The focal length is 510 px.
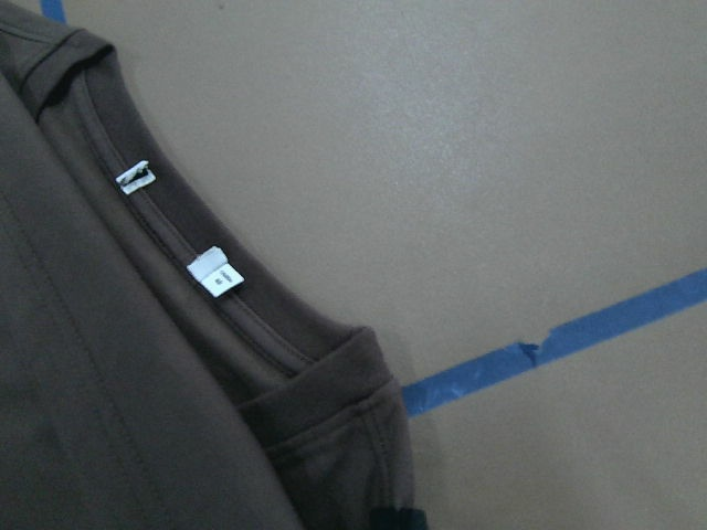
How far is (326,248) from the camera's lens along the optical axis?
0.189m

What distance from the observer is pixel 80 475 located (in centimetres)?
16.8

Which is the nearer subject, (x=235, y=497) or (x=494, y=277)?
(x=235, y=497)

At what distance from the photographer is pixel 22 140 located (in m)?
0.205

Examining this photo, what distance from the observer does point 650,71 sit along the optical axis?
0.200 metres

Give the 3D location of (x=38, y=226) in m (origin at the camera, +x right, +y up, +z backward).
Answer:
(-0.120, 0.014, -0.194)

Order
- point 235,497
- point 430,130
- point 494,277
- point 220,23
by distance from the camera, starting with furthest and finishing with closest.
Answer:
1. point 220,23
2. point 430,130
3. point 494,277
4. point 235,497

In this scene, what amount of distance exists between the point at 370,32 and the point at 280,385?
0.150 meters

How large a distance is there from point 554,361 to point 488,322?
0.080 feet

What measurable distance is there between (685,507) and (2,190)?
265 mm

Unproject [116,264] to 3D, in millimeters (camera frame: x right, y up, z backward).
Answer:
(-86, 0, -184)

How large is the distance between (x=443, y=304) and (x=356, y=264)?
0.034 m

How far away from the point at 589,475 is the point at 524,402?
0.093 feet

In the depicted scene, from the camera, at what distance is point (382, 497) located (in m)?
0.160

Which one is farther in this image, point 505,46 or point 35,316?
point 505,46

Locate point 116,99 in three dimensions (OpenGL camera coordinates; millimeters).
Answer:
(-102, 70, -217)

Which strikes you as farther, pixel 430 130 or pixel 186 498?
pixel 430 130

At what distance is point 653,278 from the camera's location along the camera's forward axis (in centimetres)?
17.5

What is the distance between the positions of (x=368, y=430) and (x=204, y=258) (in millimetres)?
85

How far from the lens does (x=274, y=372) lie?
176mm

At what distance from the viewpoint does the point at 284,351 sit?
17.8 cm

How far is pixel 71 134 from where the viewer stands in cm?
21.5

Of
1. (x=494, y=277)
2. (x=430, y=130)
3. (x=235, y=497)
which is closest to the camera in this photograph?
(x=235, y=497)
